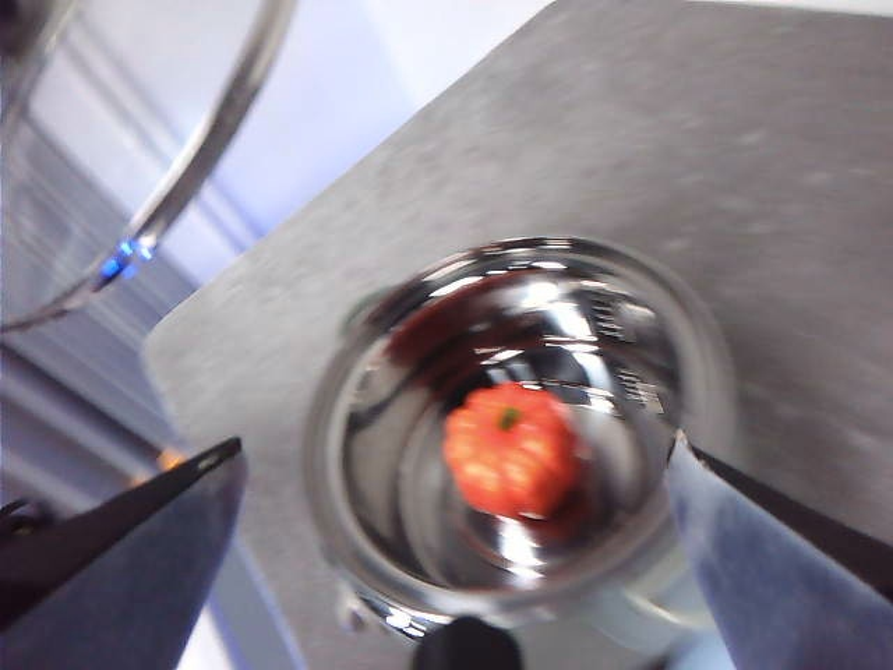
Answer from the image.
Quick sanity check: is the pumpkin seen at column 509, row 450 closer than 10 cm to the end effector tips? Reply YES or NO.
NO.
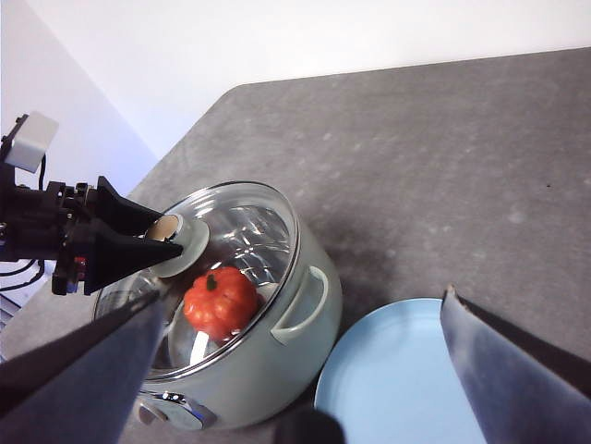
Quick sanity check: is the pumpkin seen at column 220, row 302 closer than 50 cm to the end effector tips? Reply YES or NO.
YES.
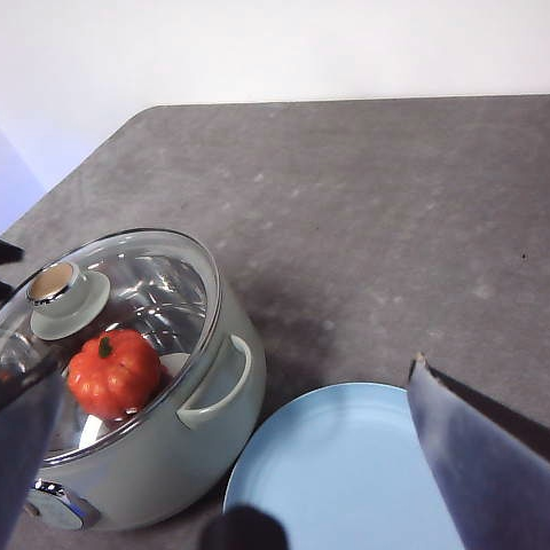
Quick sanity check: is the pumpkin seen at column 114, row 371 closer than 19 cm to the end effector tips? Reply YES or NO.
NO.
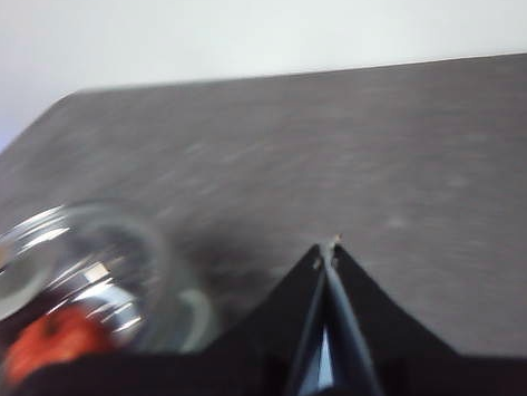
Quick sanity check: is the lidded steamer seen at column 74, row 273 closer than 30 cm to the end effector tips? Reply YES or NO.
NO.
